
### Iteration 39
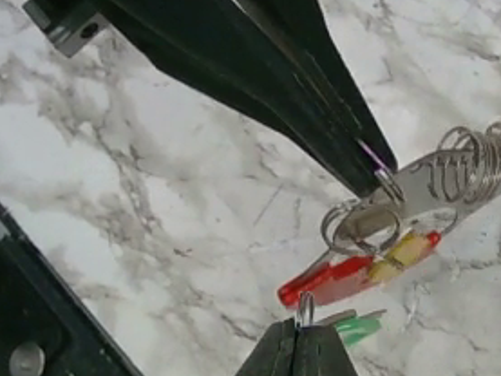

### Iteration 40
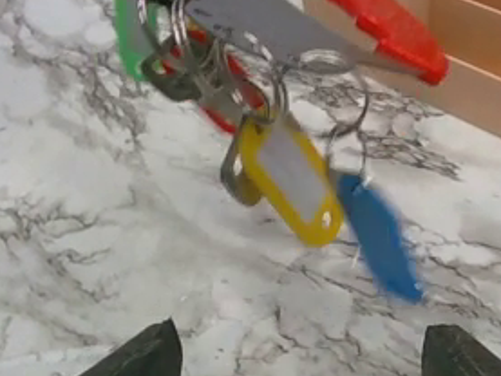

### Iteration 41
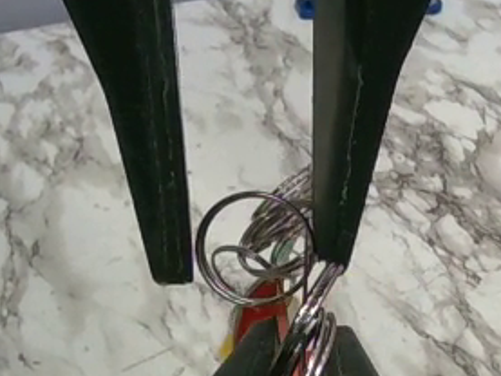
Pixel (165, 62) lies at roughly 112 mm from the camera.
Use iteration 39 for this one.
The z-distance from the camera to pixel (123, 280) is 496 mm.
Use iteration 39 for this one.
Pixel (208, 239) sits 474 mm from the camera.
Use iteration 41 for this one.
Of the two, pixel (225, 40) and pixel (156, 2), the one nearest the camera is pixel (156, 2).
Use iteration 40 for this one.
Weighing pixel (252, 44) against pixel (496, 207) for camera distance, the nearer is pixel (252, 44).
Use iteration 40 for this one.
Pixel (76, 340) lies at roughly 375 mm from the camera.
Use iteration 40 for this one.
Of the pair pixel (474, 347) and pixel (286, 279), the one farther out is pixel (286, 279).
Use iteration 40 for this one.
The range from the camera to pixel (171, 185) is 441 mm.
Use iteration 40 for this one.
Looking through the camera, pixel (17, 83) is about 533 mm away.
